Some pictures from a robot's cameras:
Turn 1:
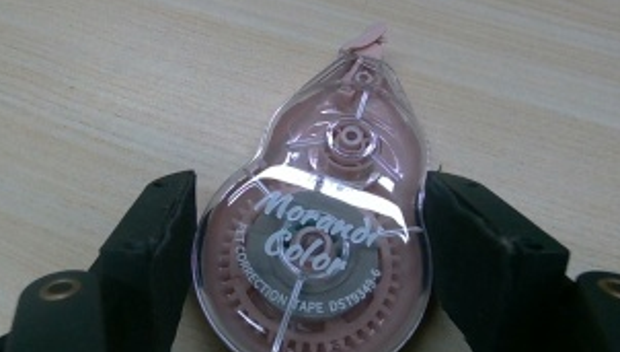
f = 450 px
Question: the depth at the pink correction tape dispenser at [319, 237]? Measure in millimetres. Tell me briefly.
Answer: About 85 millimetres from the camera.

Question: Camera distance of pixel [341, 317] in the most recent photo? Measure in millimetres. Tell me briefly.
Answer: That's 84 millimetres.

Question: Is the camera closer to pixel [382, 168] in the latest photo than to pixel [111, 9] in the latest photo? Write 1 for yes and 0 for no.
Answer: 1

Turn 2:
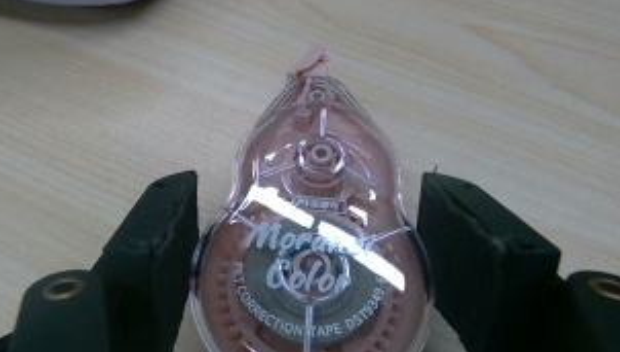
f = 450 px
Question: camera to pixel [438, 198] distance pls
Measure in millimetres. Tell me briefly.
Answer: Its depth is about 89 millimetres.

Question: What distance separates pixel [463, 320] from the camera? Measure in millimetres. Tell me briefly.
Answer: I'd estimate 81 millimetres.

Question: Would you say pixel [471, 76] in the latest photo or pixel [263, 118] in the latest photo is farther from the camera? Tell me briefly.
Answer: It would be pixel [471, 76] in the latest photo.

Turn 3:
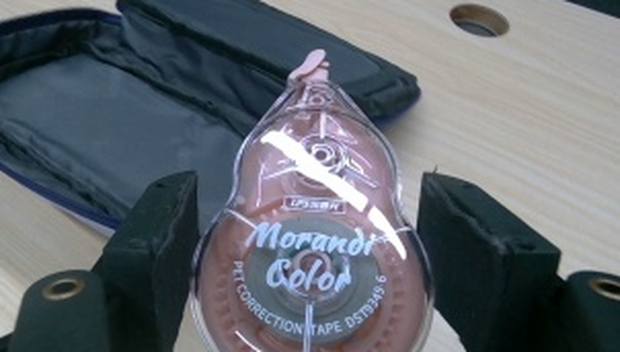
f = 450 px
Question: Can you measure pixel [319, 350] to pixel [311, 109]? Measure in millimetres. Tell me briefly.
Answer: It's about 50 millimetres.

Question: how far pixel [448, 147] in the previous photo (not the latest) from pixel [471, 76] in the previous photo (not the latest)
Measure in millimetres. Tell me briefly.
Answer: Straight line: 32 millimetres.

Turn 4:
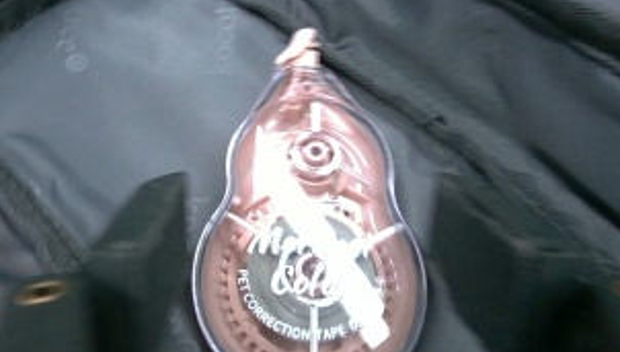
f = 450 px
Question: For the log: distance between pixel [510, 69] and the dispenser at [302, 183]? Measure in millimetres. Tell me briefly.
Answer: I get 63 millimetres.

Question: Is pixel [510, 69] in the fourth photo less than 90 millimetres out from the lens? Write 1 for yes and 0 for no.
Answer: 0

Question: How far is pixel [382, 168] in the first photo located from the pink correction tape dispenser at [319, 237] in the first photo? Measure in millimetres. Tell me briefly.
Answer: I'd say 24 millimetres.

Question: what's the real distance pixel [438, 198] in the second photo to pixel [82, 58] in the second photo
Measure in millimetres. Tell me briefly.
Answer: Looks like 135 millimetres.

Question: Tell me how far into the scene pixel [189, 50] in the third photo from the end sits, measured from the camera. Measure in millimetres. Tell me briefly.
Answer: Looks like 160 millimetres.

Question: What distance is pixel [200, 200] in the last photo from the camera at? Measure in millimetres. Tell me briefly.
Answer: The depth is 102 millimetres.

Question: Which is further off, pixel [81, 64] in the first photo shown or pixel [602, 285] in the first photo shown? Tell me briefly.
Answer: It's pixel [81, 64] in the first photo shown.

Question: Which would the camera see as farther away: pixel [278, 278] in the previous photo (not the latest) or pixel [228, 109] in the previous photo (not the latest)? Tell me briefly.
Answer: Pixel [228, 109] in the previous photo (not the latest) is farther.

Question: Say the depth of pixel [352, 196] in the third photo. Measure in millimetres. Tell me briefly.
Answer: It's about 89 millimetres away.

